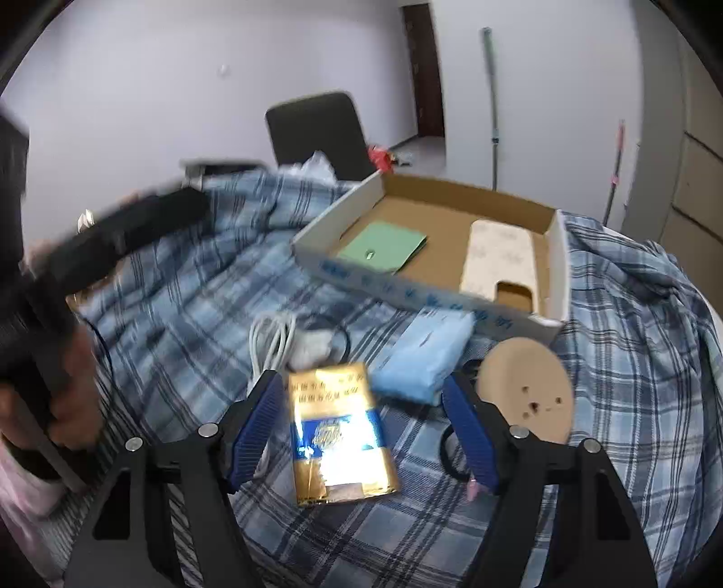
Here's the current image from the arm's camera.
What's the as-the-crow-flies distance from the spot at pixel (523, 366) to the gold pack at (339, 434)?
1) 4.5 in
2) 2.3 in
1) 4.5 in
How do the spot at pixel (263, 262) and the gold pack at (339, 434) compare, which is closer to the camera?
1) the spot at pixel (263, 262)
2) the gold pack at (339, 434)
2) the gold pack at (339, 434)
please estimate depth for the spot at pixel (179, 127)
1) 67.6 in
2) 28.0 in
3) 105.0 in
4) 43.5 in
4) 43.5 in
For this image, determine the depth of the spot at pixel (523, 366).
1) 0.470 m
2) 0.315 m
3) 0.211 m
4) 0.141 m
4) 0.141 m
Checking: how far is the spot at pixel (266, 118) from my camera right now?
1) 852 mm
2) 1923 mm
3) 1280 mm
1) 852 mm
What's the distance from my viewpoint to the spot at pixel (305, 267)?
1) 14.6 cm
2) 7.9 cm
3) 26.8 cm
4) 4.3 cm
3) 26.8 cm
